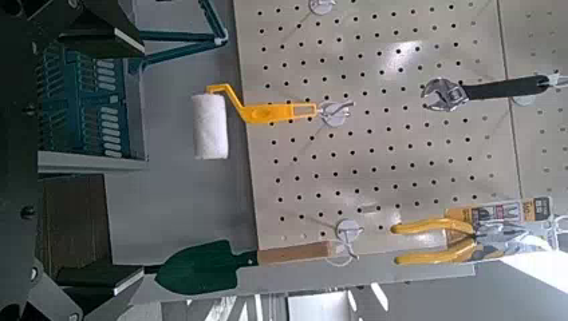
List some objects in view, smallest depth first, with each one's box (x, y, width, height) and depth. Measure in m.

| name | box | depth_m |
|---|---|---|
| yellow handled pliers | [391, 218, 86, 47] | 0.342 |
| yellow paint roller | [192, 84, 125, 75] | 0.354 |
| white hook | [317, 100, 38, 27] | 0.428 |
| white hook | [336, 219, 28, 40] | 0.430 |
| beige pegboard | [501, 0, 67, 214] | 0.430 |
| beige pegboard | [234, 0, 286, 253] | 0.433 |

